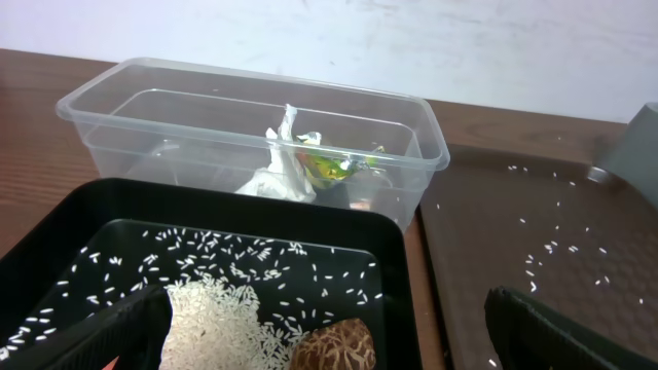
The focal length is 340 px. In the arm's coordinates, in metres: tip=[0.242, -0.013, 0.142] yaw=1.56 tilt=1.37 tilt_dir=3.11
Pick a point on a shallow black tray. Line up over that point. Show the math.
Shallow black tray: at (101, 219)
Spot straight below the gripper: below the picture
Offset right in the picture ≈ -0.183 m
Offset up in the picture ≈ 0.153 m
Picture right, in the arm's axes = (cos(yaw), sin(yaw)) = (cos(1.56), sin(1.56)) = (0.011, 1.000)
Picture up, in the arm's axes = (-sin(yaw), cos(yaw)) = (-1.000, 0.011)
Move = offset right × picture right + offset up × picture up = -0.183 × (0.011, 1.000) + 0.153 × (-1.000, 0.011) = (-0.155, -0.181) m
Goal = tip + move = (0.242, -0.013) + (-0.155, -0.181) = (0.087, -0.194) m
Distance to move = √((-0.155)² + (-0.181)²) = 0.238 m
Already lined up (within 0.02 m)? 0.238 ≥ 0.02, so no
